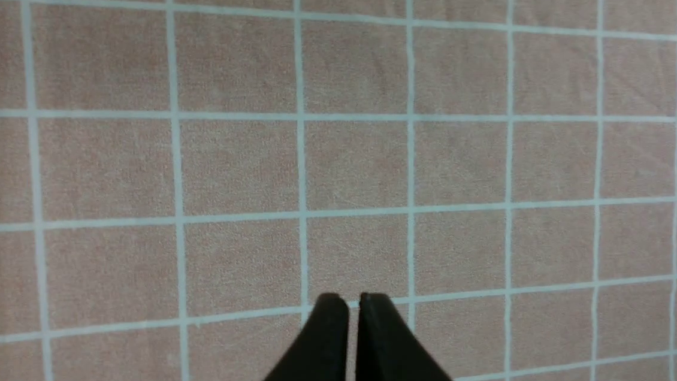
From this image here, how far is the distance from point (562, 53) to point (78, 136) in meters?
0.208

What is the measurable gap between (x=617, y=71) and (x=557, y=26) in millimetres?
39

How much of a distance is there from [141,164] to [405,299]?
0.400 ft

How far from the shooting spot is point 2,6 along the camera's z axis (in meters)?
0.188

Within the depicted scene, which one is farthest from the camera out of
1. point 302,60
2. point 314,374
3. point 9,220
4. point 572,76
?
point 572,76

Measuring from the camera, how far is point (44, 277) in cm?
19.5

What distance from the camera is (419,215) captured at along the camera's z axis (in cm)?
23.5

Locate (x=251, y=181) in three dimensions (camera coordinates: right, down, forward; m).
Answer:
(-0.034, -0.004, 0.214)

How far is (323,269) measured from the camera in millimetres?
224

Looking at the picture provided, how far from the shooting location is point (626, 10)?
259 mm

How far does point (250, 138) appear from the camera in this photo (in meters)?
0.213

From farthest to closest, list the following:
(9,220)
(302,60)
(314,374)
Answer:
1. (302,60)
2. (9,220)
3. (314,374)

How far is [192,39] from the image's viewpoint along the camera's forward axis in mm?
206

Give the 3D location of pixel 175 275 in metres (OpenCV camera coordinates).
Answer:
(-0.063, 0.033, 0.208)

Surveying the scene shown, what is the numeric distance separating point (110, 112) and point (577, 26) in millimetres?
206

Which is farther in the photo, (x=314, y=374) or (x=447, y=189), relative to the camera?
(x=447, y=189)

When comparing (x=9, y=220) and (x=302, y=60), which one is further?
(x=302, y=60)

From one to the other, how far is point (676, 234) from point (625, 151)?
0.054m

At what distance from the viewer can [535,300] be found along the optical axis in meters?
0.253

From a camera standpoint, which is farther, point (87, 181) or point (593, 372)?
point (593, 372)

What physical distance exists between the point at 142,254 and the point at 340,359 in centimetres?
13.9

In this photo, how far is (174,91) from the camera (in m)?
0.205

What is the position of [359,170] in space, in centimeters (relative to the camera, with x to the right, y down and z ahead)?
(0.9, -0.8, 22.6)
